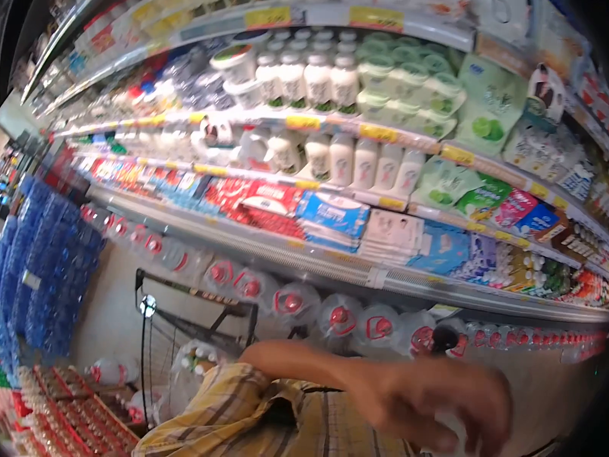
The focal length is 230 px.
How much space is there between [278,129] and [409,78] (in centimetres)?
42.8

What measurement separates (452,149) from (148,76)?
102.5 centimetres

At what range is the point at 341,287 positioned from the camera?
1.237m

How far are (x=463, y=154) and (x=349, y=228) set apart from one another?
475mm

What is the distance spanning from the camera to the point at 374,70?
0.386 meters

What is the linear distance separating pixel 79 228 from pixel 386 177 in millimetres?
2395

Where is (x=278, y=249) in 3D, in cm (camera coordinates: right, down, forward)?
(-13.9, 11.0, 122.8)

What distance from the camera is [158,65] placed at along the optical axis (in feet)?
2.089

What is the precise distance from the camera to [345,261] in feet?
3.679

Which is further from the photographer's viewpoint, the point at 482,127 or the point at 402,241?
the point at 402,241

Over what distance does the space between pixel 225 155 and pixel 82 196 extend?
1939 millimetres

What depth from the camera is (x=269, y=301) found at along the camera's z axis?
3.707 ft

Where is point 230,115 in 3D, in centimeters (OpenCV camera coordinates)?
(-20.6, -32.3, 59.0)

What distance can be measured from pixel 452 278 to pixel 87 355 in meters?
3.045

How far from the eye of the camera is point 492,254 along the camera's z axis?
28.89 inches

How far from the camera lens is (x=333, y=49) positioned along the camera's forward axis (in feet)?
1.393

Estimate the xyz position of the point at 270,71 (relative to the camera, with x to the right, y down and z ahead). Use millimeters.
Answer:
(-72, -374, 462)

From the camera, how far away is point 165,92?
0.572m

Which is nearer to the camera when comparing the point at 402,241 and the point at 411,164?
the point at 411,164

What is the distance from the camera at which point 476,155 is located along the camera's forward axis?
448mm
